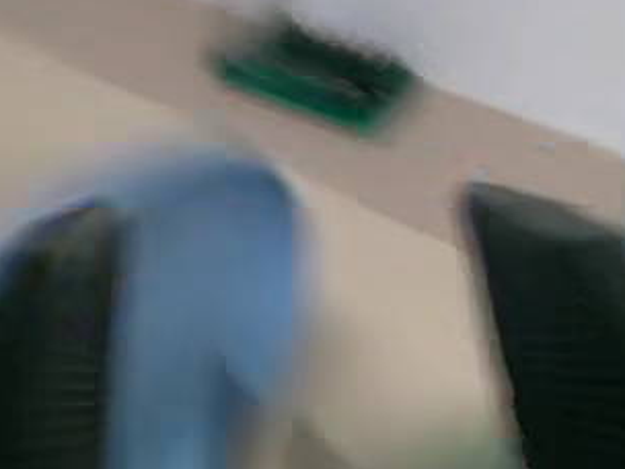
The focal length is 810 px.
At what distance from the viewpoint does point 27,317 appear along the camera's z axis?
0.07 meters

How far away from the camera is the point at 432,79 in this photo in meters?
0.71

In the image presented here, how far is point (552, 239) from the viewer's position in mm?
83

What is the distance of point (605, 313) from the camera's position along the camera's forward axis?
7.4 cm
